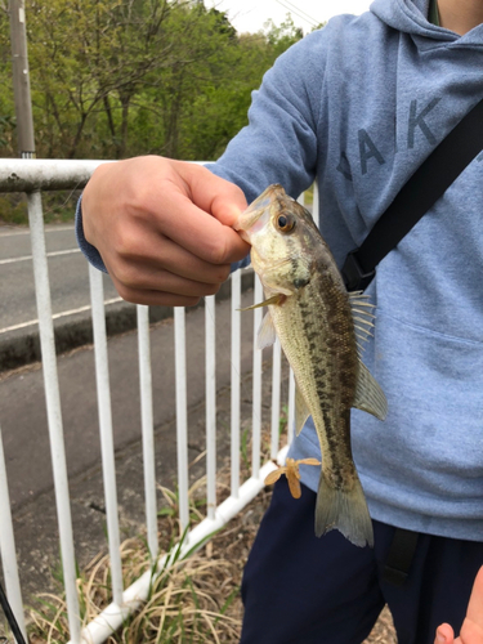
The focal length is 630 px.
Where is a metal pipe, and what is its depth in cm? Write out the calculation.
Position in the image: (104, 430)
Opposite edges: (94, 268), (117, 603)
Span in pixels = √((117 - 94)² + (603 - 268)²) = 336 px
Real span ≈ 55.0 cm
Depth = focal length × real span / span in pixels = 630 × 55.0 / 336 = 103.1 cm
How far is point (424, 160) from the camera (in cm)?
72.8
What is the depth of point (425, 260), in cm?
73.8
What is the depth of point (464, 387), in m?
0.726
